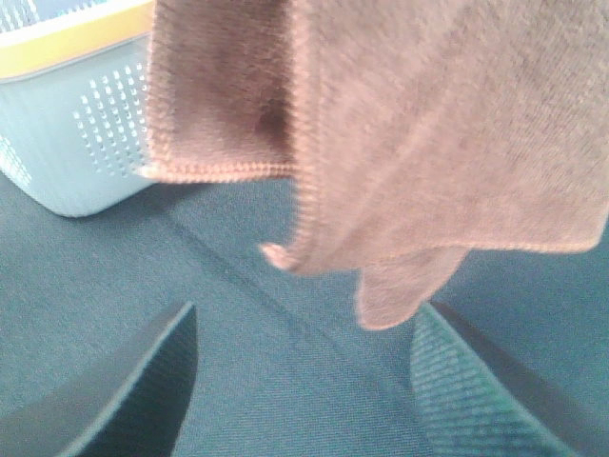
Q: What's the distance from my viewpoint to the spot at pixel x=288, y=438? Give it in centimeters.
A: about 34.7 cm
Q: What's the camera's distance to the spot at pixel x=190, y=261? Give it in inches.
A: about 17.8 in
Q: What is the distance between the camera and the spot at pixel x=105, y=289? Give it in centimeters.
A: about 43.1 cm
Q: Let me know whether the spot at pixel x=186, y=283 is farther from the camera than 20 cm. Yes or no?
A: yes
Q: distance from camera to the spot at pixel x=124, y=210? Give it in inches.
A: about 19.5 in
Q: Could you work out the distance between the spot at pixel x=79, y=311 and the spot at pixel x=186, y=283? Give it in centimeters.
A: about 9.2 cm
